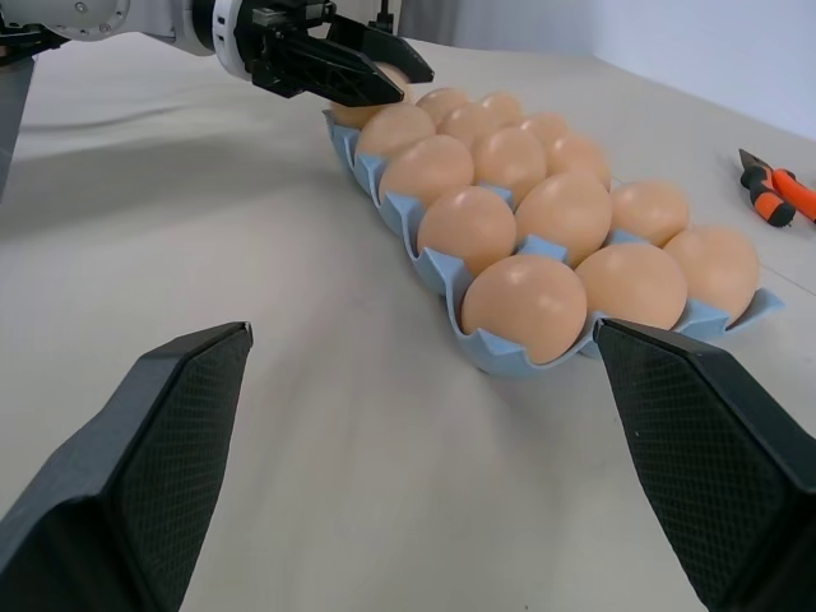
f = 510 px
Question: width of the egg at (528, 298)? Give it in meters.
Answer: 0.040 m.

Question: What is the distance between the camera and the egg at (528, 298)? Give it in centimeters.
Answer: 16.9 cm.

